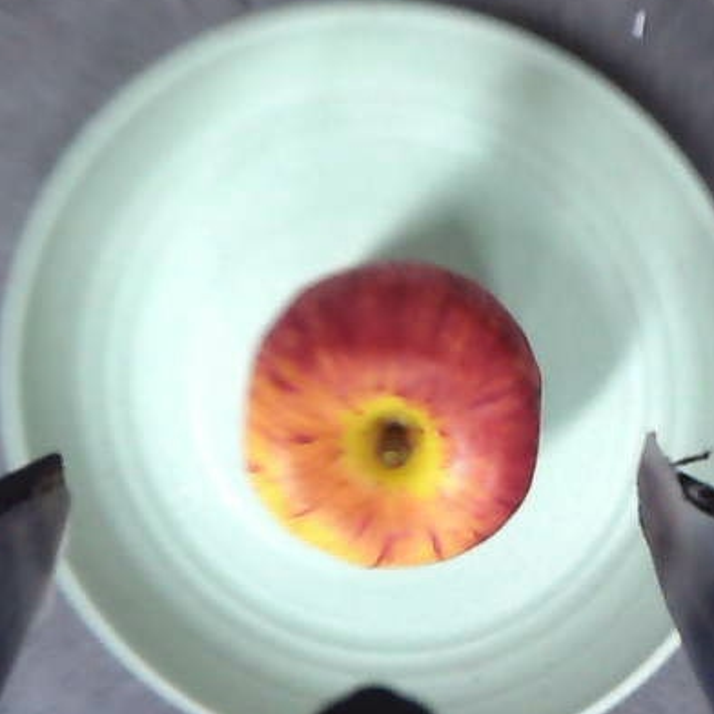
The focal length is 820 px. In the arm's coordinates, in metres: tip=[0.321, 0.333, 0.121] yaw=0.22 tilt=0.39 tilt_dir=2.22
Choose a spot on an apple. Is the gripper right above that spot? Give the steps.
Apple: at (394, 412)
Going straight down, the gripper lands at: (391, 440)
Offset right in the picture ≈ 0.001 m
Offset up in the picture ≈ 0.007 m
Picture right, in the arm's axes = (cos(yaw), sin(yaw)) = (cos(0.22), sin(0.22)) = (0.976, 0.218)
Picture up, in the arm's axes = (-sin(yaw), cos(yaw)) = (-0.218, 0.976)
Move = offset right * picture right + offset up * picture up = 0.001 * (0.976, 0.218) + 0.007 * (-0.218, 0.976) = (-0.001, 0.007) m
Target = tip + move = (0.321, 0.333) + (-0.001, 0.007) = (0.320, 0.340) m
Distance to move = sqrt((-0.001)^2 + 0.007^2) = 0.007 m
Lined up (within 0.02 m)? 0.007 < 0.02, so yes
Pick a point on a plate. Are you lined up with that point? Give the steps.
Plate: at (317, 139)
Going straight down, the gripper lands at: (391, 440)
Offset right in the picture ≈ -0.029 m
Offset up in the picture ≈ 0.074 m
Picture right, in the arm's axes = (cos(yaw), sin(yaw)) = (cos(0.22), sin(0.22)) = (0.976, 0.218)
Picture up, in the arm's axes = (-sin(yaw), cos(yaw)) = (-0.218, 0.976)
Move = offset right * picture right + offset up * picture up = -0.029 * (0.976, 0.218) + 0.074 * (-0.218, 0.976) = (-0.044, 0.066) m
Target = tip + move = (0.321, 0.333) + (-0.044, 0.066) = (0.277, 0.399) m
Distance to move = sqrt((-0.044)^2 + 0.066^2) = 0.079 m
Lined up (within 0.02 m)? 0.079 >= 0.02, so no
